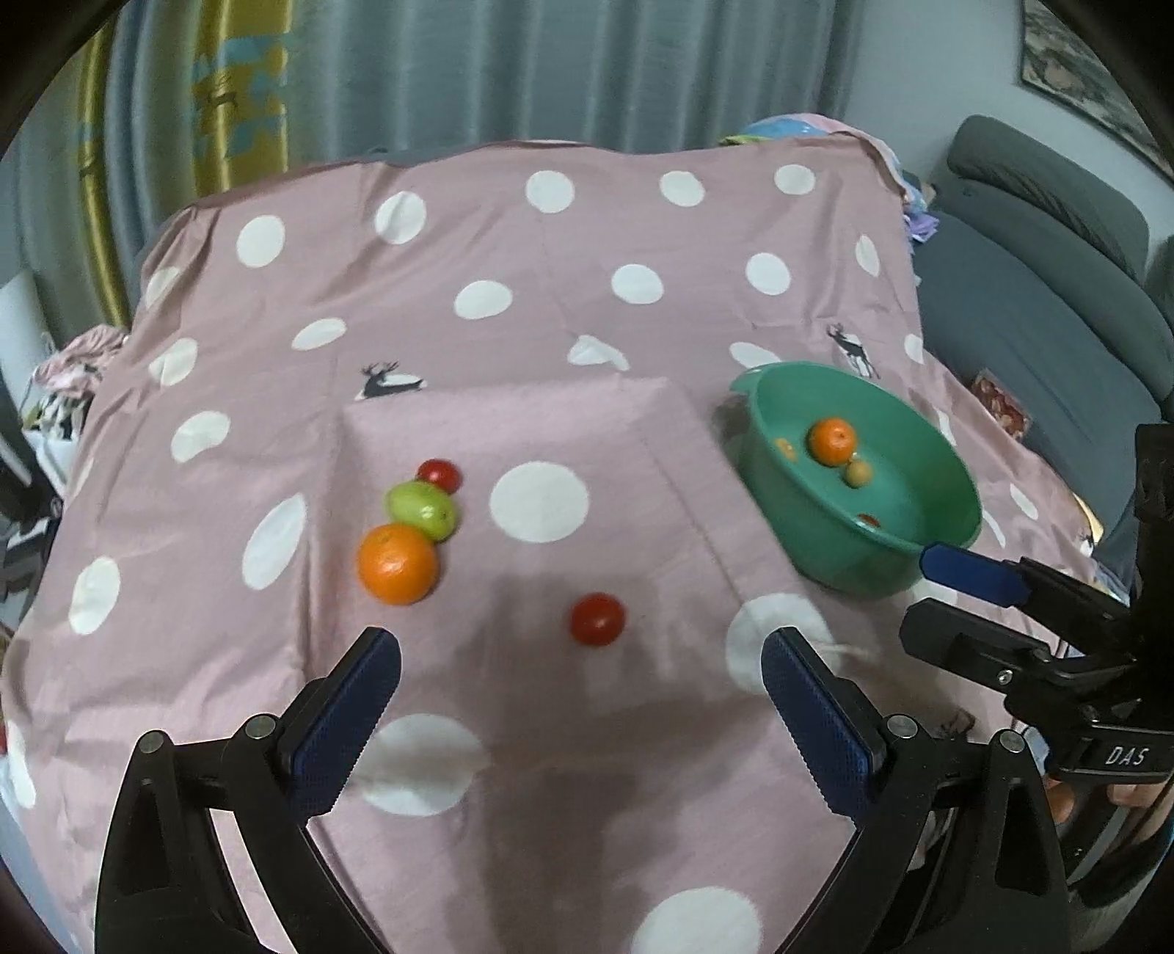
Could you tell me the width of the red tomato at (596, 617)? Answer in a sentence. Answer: A grasp on the red tomato at (596, 617) requires a jaw opening of about 1 in.
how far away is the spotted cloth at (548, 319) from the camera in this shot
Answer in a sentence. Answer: The distance from the camera to the spotted cloth at (548, 319) is 19 in.
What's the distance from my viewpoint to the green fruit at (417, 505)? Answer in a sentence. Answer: From the viewpoint of this photo, the green fruit at (417, 505) is 10 in away.
